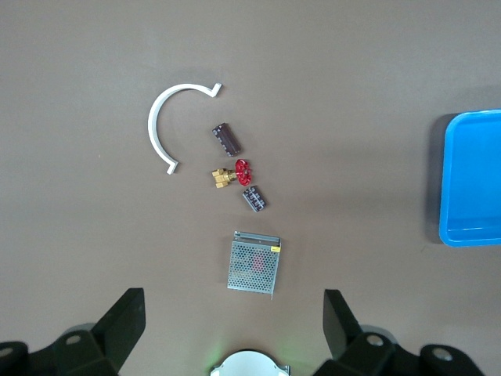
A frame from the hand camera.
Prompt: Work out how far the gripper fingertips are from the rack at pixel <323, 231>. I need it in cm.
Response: Not in frame

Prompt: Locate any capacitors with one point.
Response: <225, 140>

